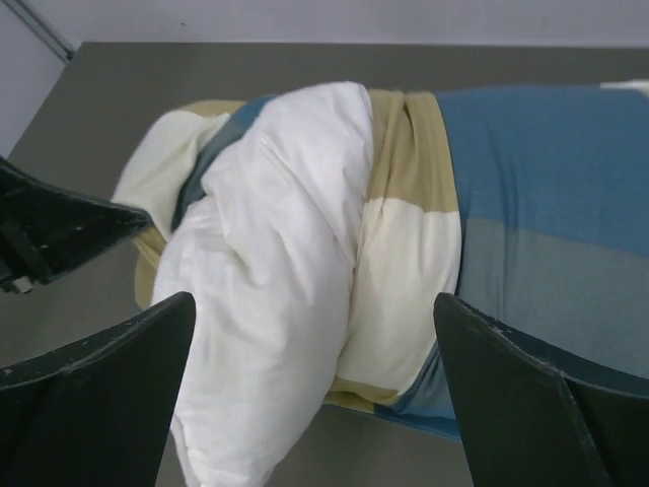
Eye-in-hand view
The point at (x=210, y=351) appears at a camera distance of 9 inches.
The z-distance from the camera to the point at (x=521, y=79) is 22 inches.
In the comparison between the point at (x=599, y=237) and the point at (x=136, y=457), the closer to the camera is the point at (x=136, y=457).
The point at (x=521, y=79) and the point at (x=576, y=244) sit about 16 inches from each other.
The picture puts the point at (x=11, y=232) at a depth of 10 inches.
Between the point at (x=599, y=237) and the point at (x=210, y=351), the distance is 9 inches.
Between the point at (x=82, y=68) and the point at (x=576, y=244), the lens is nearest to the point at (x=576, y=244).
